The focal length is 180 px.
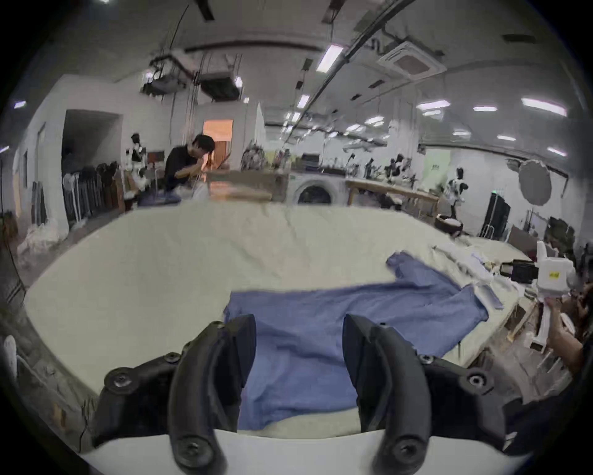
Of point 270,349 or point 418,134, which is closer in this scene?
point 270,349

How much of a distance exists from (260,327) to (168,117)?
7106 millimetres

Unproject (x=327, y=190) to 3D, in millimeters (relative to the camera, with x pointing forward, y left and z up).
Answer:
(1743, -311, 489)

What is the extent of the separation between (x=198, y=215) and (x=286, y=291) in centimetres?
62.6

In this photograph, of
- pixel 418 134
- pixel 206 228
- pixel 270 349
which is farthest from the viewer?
pixel 418 134

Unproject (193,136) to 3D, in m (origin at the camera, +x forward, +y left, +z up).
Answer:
(5.111, 3.828, 3.773)

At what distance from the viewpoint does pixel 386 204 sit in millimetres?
4256

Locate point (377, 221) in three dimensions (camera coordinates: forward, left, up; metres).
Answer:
(0.990, -0.487, 0.102)

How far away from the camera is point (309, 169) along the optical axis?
161.5 centimetres

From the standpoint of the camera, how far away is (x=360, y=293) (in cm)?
39.3

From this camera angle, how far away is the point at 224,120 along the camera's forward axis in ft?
17.089

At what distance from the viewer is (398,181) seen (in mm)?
4046

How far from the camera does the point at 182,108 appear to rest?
406.0 cm

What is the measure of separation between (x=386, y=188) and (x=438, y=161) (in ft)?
13.747

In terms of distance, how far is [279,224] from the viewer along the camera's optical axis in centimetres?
75.9

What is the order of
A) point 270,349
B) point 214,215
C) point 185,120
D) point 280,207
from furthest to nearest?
point 185,120
point 280,207
point 214,215
point 270,349

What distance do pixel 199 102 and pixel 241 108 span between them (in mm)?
1715

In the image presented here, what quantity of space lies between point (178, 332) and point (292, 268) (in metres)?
0.314

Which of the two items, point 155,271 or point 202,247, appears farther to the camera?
point 202,247

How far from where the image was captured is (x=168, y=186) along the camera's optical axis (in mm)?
1459

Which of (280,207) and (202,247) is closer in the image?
(202,247)

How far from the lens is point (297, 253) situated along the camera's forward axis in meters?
0.545

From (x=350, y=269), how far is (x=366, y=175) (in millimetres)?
7293
